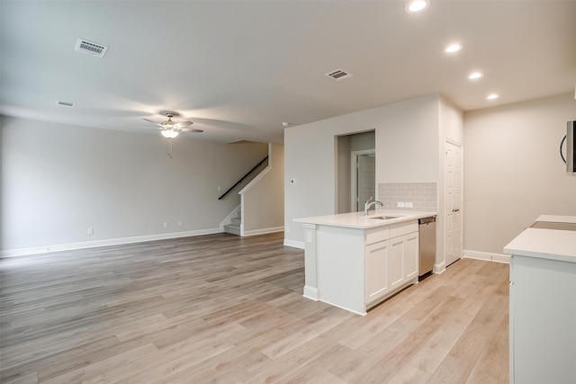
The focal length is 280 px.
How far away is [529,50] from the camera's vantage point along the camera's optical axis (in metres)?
2.91

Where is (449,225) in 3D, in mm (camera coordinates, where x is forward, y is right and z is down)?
(4609, 2693, 555)

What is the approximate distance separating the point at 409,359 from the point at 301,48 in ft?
9.65

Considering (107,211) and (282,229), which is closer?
(107,211)

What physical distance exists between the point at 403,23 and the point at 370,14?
0.35m

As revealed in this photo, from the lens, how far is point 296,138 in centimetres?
636

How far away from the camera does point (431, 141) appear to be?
4234 millimetres

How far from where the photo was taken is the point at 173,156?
769cm

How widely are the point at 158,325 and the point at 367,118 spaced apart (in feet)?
14.6

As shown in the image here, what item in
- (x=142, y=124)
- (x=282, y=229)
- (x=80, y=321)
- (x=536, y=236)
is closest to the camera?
(x=536, y=236)

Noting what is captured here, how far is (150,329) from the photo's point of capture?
104 inches

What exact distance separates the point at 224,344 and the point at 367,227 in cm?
168

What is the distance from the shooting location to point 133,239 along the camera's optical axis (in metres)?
7.05

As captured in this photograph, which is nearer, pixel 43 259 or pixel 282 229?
pixel 43 259

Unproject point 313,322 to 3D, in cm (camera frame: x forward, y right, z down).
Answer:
(271, 25, 128)

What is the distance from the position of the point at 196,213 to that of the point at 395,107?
6084 millimetres

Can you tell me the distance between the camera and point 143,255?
5617 millimetres

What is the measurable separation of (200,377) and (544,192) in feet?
18.2

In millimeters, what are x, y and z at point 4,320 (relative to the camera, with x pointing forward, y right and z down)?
(2852, -2919, 1327)

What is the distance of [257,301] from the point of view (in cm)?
324

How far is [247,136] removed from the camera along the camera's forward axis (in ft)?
24.2

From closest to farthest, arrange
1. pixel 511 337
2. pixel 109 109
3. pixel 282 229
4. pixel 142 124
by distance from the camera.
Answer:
pixel 511 337, pixel 109 109, pixel 142 124, pixel 282 229

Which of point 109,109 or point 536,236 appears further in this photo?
point 109,109
